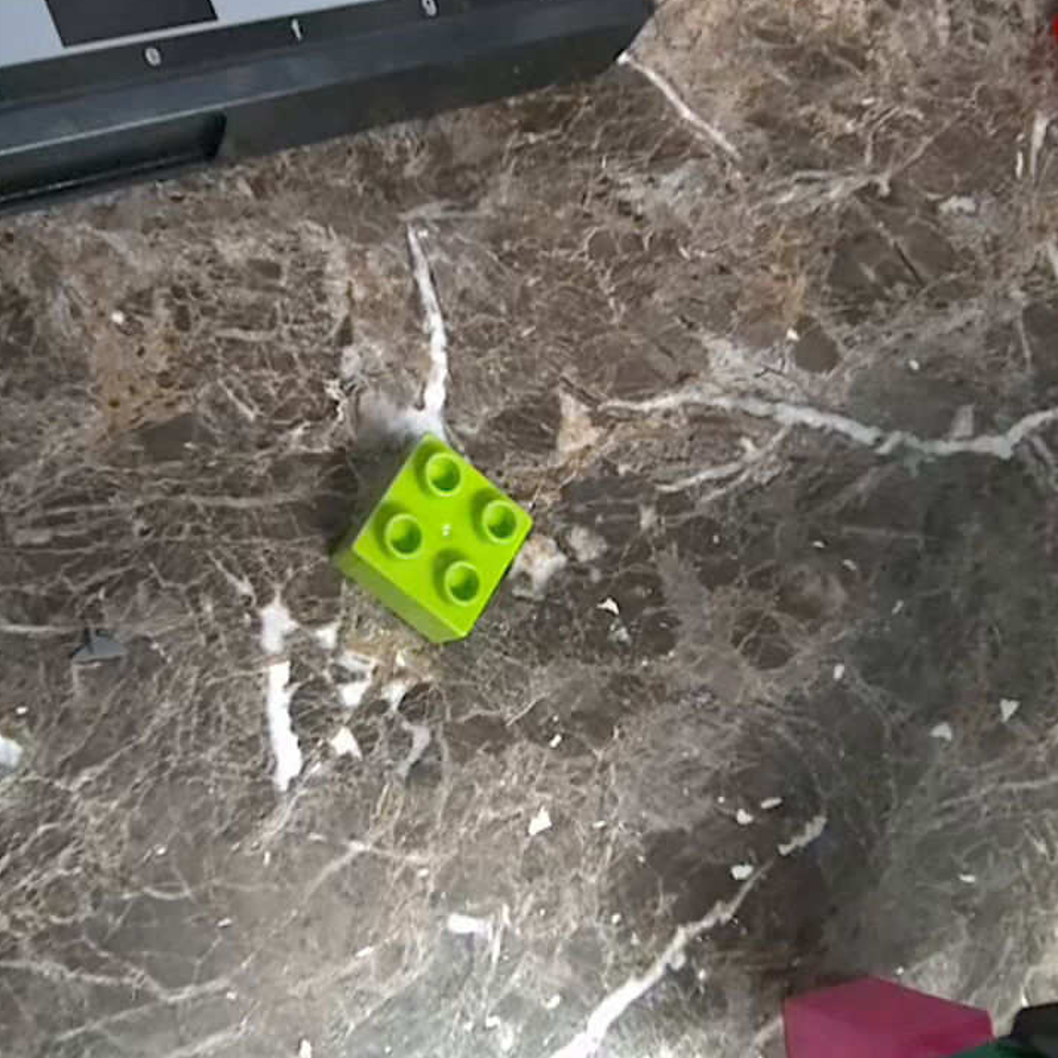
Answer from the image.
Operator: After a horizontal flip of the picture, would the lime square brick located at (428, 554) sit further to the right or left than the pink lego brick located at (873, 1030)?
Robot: Right.
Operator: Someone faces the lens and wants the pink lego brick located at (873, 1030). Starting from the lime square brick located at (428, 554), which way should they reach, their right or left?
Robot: Left.
